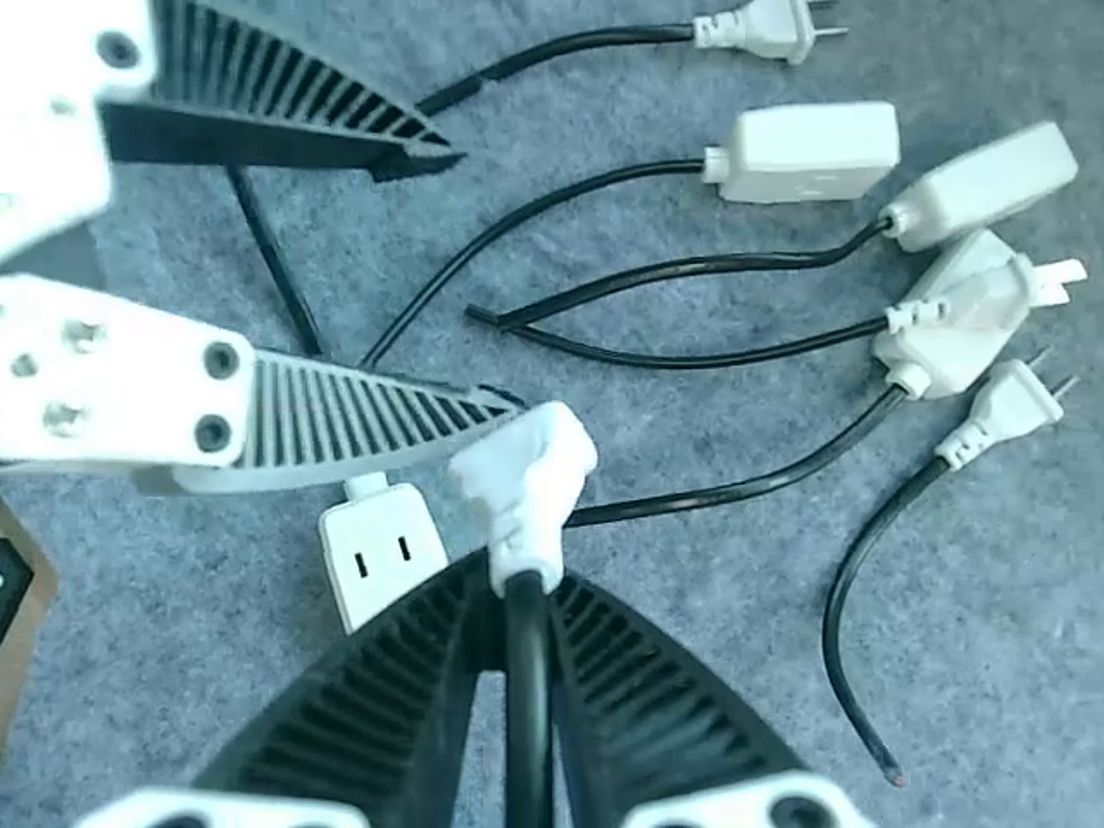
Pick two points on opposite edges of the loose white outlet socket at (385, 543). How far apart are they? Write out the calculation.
Actual size: about 2.9 cm
Edges: (326, 564), (435, 527)
Size in the image = sqrt((435 - 326)^2 + (564 - 527)^2) = 115 px
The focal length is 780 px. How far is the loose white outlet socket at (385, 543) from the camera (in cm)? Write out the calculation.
Distance from the camera = focal length * actual size / size in the image = 780 * 2.9 / 115 = 19.7 cm
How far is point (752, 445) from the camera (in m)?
0.241
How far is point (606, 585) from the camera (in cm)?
23.1
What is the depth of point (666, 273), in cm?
22.2
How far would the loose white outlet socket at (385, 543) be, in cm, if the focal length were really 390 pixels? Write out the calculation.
Distance from the camera = focal length * actual size / size in the image = 390 * 2.9 / 115 = 9.8 cm
